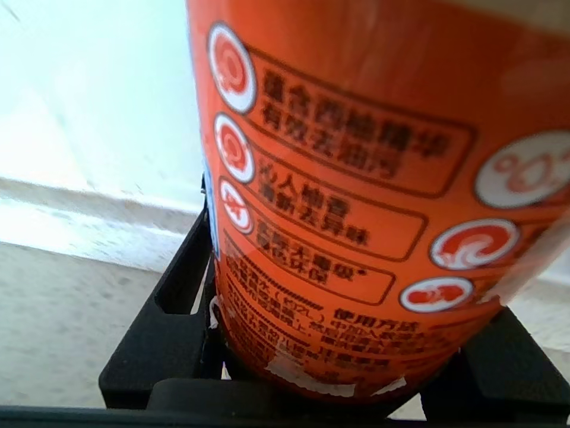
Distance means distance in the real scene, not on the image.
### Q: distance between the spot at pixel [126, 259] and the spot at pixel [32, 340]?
Taking depth into account, the spot at pixel [126, 259] and the spot at pixel [32, 340] are 5.9 cm apart.

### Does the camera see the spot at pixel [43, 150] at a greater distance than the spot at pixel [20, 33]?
Yes

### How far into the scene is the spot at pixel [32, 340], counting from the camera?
Measured from the camera, the spot at pixel [32, 340] is 18.9 cm away.

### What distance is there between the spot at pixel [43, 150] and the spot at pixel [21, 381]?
Straight-line distance, the spot at pixel [43, 150] to the spot at pixel [21, 381]: 11.2 cm.

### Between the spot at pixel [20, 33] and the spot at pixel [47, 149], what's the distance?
Taking depth into account, the spot at pixel [20, 33] and the spot at pixel [47, 149] are 6.1 cm apart.

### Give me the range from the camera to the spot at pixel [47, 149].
Relative to the camera, the spot at pixel [47, 149] sits at a depth of 18.9 cm.

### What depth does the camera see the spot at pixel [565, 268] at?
The spot at pixel [565, 268] has a depth from the camera of 19.5 cm.

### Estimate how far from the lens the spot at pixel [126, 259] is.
Judging by eye, the spot at pixel [126, 259] is 21.5 cm from the camera.

